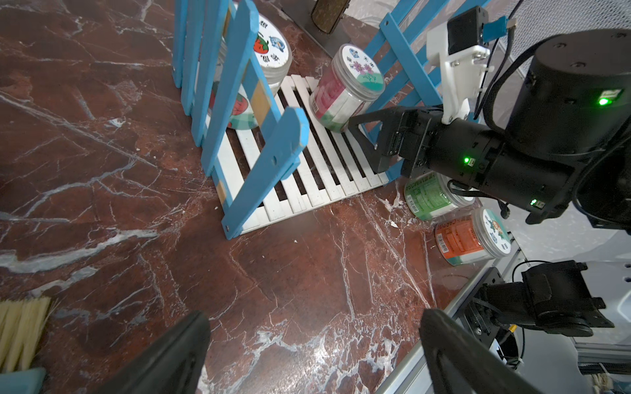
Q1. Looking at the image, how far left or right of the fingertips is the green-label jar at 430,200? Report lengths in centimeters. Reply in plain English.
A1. The lateral offset of the green-label jar at 430,200 from the gripper fingertips is 20.5 centimeters right.

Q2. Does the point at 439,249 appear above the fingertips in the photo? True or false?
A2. True.

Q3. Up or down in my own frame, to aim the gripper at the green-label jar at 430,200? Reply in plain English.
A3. In the tool frame, pointing straight at the green-label jar at 430,200 requires the gripper to move down.

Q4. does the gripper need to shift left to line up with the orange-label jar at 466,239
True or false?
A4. false

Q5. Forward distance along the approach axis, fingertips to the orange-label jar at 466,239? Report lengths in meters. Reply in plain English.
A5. Along the tool axis, the orange-label jar at 466,239 sits beyond the tool tip by 0.246 meters.

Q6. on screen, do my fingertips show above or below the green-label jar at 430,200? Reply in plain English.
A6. In the photo, the fingertips are below the green-label jar at 430,200.

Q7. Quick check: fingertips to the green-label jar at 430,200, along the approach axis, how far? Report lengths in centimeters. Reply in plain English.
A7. The approach-axis offset between the TCP and the green-label jar at 430,200 is 28.1 centimeters.

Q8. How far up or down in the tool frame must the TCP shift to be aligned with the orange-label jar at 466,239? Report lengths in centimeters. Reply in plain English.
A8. The TCP, moving up or down in the tool frame to center on the orange-label jar at 466,239, needs to go 14.6 centimeters down.

